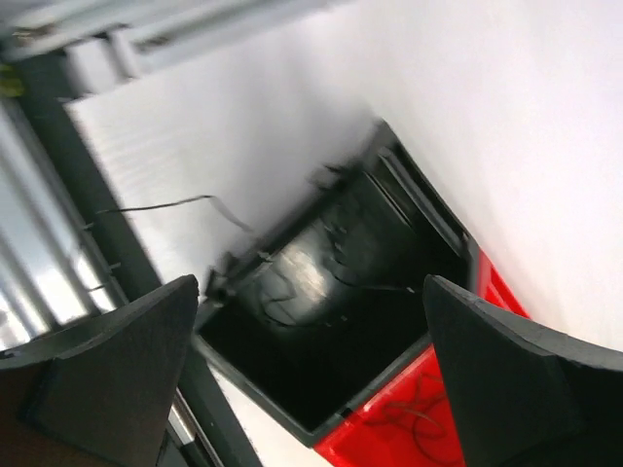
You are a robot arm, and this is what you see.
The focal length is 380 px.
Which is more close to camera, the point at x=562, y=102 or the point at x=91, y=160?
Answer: the point at x=91, y=160
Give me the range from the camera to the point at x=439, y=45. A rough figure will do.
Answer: 271 millimeters
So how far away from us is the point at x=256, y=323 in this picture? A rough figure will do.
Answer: 295 millimeters
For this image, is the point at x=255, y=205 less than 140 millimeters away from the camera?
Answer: no
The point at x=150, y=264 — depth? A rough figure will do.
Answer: 276 millimeters
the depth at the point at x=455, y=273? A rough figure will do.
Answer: 258 millimeters
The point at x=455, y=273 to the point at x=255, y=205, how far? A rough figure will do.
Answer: 147 millimeters
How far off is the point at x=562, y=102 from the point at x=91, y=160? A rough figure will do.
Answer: 351 millimeters
